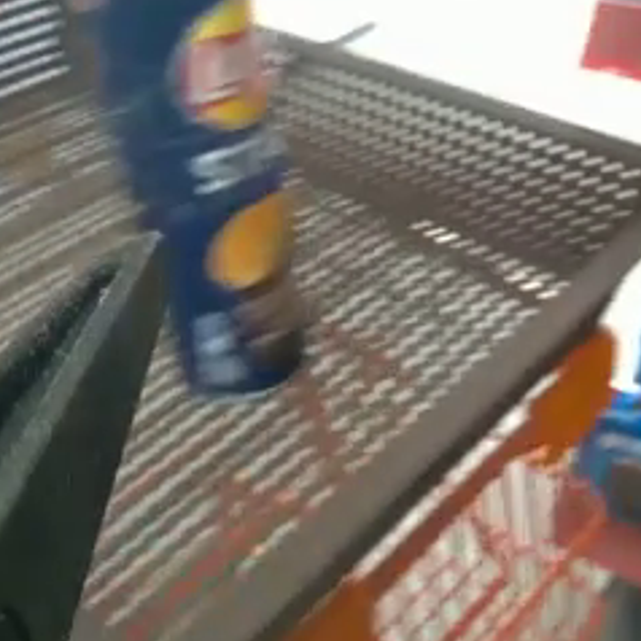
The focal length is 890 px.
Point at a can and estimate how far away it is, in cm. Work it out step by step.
Pixel: (184, 79)
Opposite edges: (132, 186), (283, 154)
Span in pixels = sqrt((283 - 132)**2 + (186 - 154)**2) = 154 px
True span ~ 5.6 cm
Distance = focal length * true span / span in pixels = 890 * 5.6 / 154 = 32.4 cm
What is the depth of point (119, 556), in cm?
37.0
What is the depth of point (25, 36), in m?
0.63
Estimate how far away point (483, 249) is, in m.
0.50
